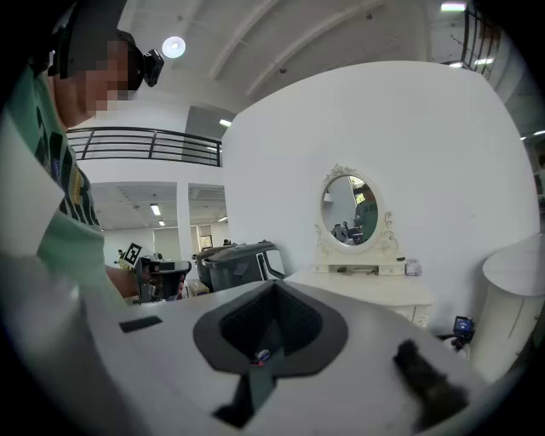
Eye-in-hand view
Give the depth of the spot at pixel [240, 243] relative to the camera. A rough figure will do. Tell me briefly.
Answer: Approximately 230 centimetres.
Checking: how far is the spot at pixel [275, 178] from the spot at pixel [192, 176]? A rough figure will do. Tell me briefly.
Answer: Just about 197 centimetres.
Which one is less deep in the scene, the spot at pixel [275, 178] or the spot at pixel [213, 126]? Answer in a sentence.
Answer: Pretty sure it's the spot at pixel [275, 178].
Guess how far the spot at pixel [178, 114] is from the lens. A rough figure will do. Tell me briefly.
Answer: Depth: 267 centimetres.
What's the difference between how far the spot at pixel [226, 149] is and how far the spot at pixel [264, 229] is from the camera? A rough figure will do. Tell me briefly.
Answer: Close to 101 centimetres.
